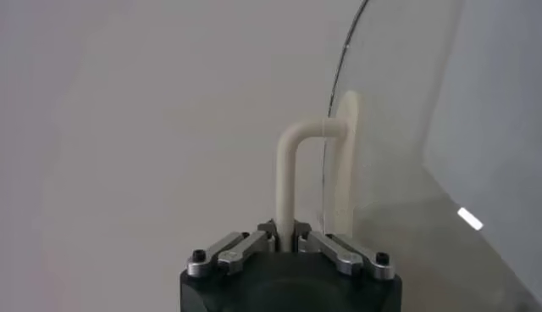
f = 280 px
* **point [35, 169] or point [129, 85] farther away:** point [35, 169]
* **viewer distance to point [163, 145]:** 582 mm
* **point [113, 18] observed depth:** 460 mm
* **sensor-to-point [9, 141] distance:** 580 mm
* **point [66, 76] distance from lens:** 514 mm
